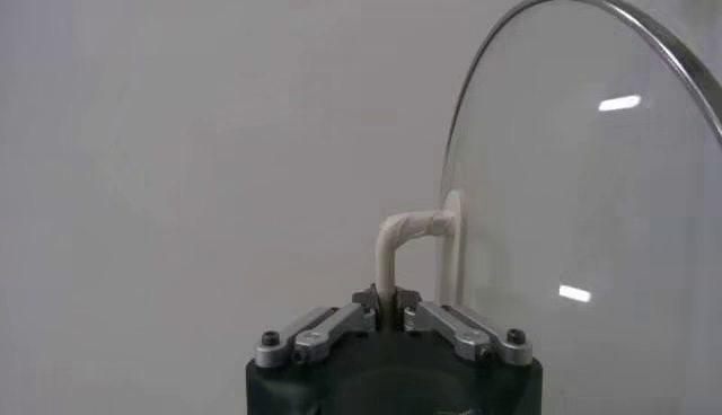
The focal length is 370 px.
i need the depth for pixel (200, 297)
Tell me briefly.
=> Approximately 576 millimeters.
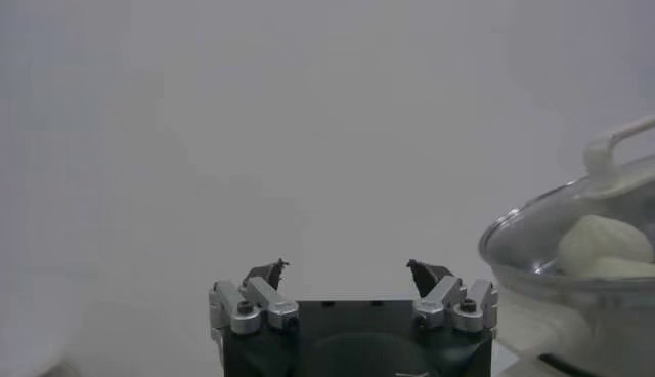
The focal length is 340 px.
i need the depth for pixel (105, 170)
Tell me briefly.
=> Approximately 542 millimeters.
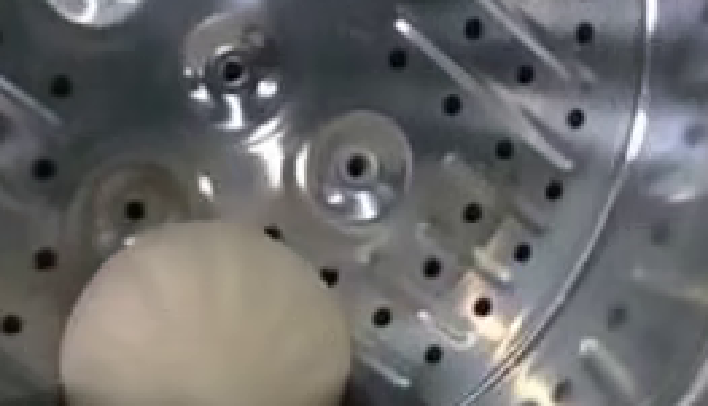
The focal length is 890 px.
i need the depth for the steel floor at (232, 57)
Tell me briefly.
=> Approximately 265 millimeters.
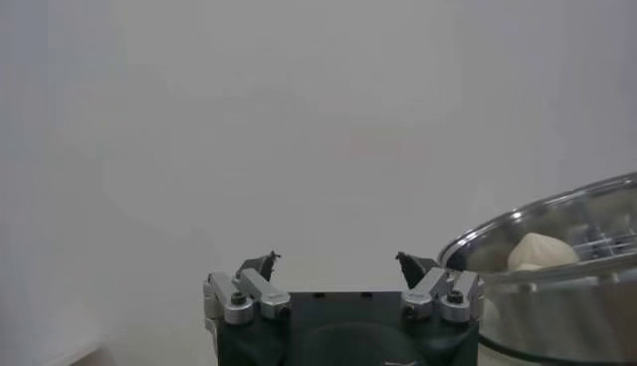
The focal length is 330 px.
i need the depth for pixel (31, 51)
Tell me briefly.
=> Approximately 644 millimeters.
